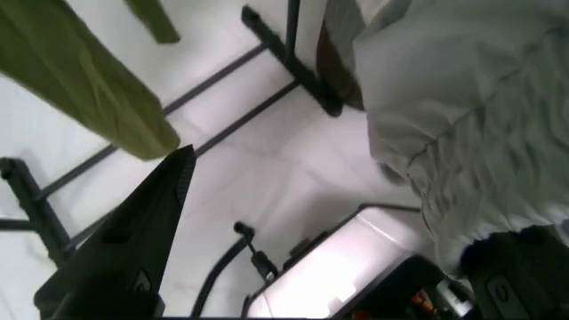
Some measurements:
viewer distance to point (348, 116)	769 mm.
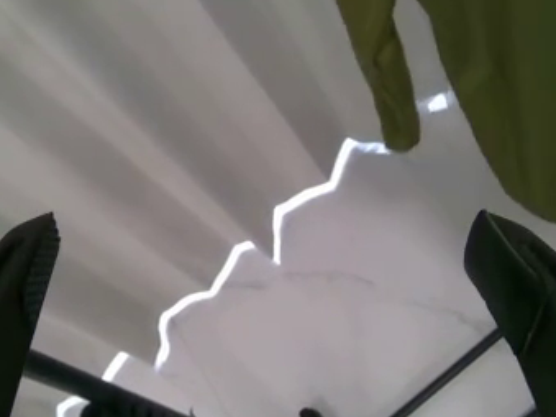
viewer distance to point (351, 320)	1174 mm.
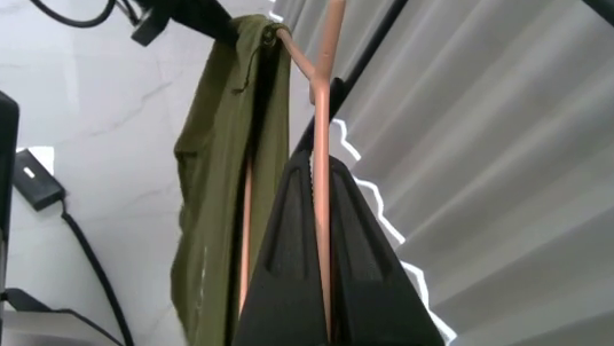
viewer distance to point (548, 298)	1069 mm.
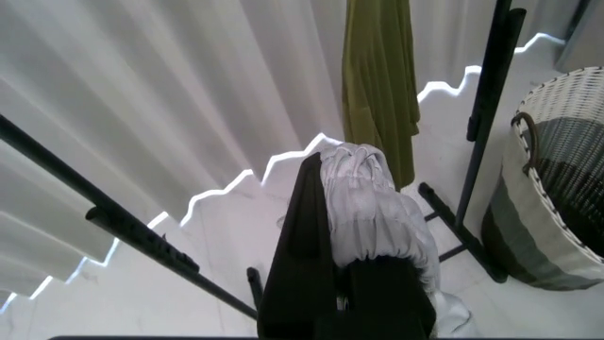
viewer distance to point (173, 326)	1090 mm.
